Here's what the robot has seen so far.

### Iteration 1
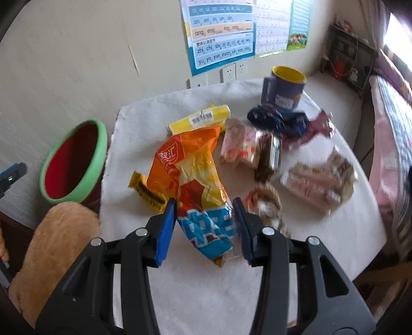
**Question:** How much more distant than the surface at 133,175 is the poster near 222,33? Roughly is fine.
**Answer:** ~265 mm

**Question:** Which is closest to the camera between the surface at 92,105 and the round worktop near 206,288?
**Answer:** The round worktop near 206,288

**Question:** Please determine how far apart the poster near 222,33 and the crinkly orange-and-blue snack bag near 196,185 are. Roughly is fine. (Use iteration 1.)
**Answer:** ~636 mm

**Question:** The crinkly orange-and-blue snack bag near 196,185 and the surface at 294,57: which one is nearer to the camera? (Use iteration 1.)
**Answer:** The crinkly orange-and-blue snack bag near 196,185


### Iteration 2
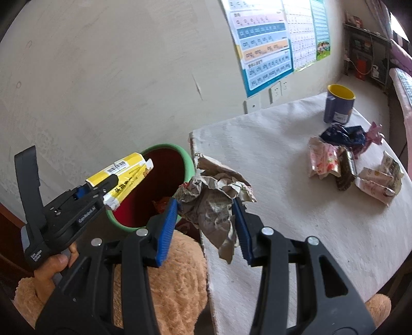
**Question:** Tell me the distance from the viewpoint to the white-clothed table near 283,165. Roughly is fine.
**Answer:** ~293 mm

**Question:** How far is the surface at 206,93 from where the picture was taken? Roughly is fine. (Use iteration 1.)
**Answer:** ~374 mm

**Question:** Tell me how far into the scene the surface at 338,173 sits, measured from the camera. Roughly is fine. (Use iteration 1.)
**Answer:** ~197 mm

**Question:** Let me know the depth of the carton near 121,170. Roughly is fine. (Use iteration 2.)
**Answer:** ~226 mm

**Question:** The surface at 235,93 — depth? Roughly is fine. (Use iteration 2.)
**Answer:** ~548 mm

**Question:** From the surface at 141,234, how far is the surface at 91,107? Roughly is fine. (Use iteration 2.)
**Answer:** ~399 mm

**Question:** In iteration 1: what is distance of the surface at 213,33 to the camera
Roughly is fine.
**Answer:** ~452 mm

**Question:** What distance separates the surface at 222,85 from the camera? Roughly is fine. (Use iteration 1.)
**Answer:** ~393 mm

